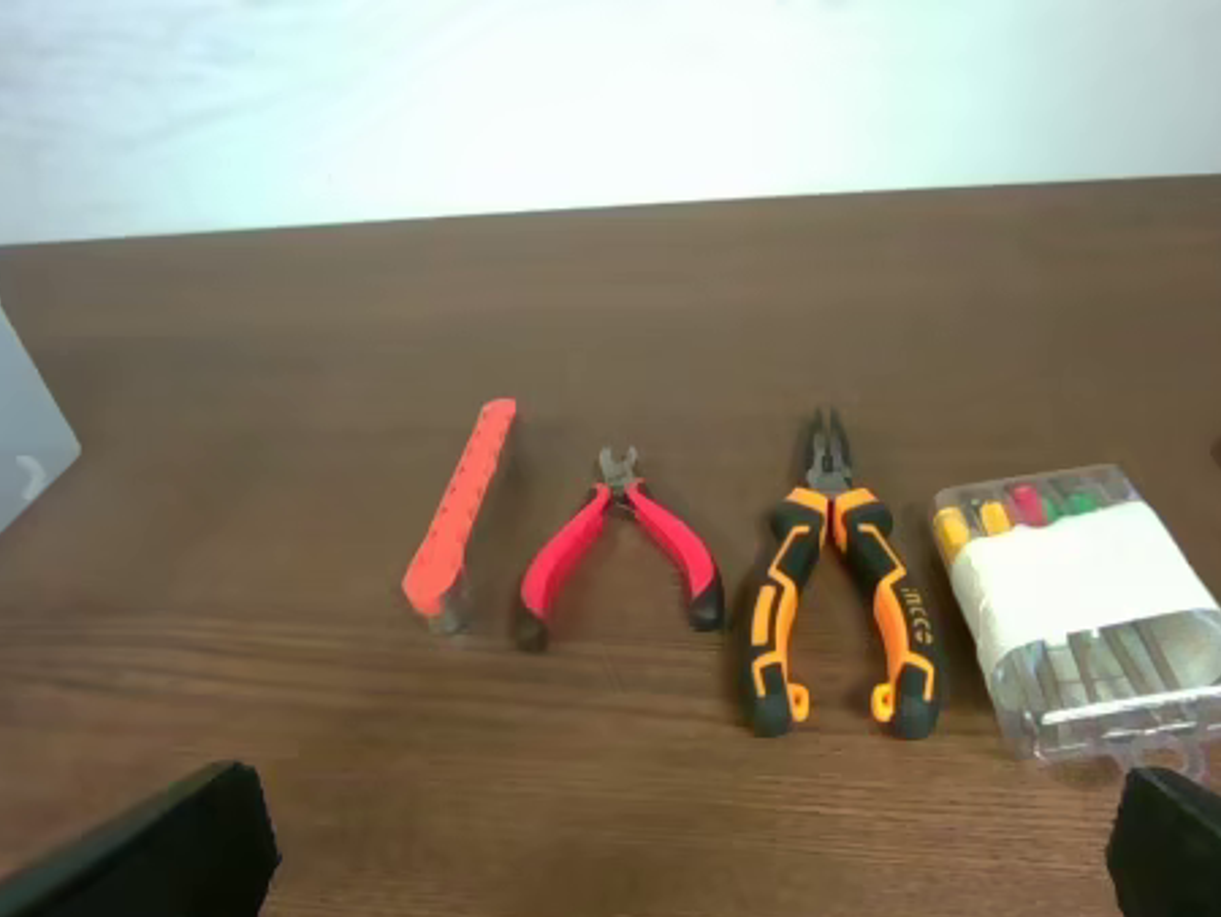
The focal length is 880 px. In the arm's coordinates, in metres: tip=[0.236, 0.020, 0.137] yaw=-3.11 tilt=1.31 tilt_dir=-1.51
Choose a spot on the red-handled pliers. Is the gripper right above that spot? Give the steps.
Red-handled pliers: pixel (619, 486)
Going straight down, the gripper lands: below the picture
Gap right in the picture: about -0.042 m
Gap up in the picture: about 0.227 m
Picture right, in the arm's axes = (cos(yaw), sin(yaw)) = (cos(-3.11), sin(-3.11)) = (-1.000, -0.032)
Picture up, in the arm's axes = (-sin(yaw), cos(yaw)) = (0.032, -1.000)
Move = gap right * picture right + gap up * picture up = -0.042 * (-1.000, -0.032) + 0.227 * (0.032, -1.000) = (0.049, -0.226) m
Goal = tip + move = (0.236, 0.020) + (0.049, -0.226) = (0.285, -0.206) m
Distance to move = sqrt(0.049^2 + (-0.226)^2) = 0.231 m
Lined up (within 0.02 m)? 0.231 >= 0.02, so no
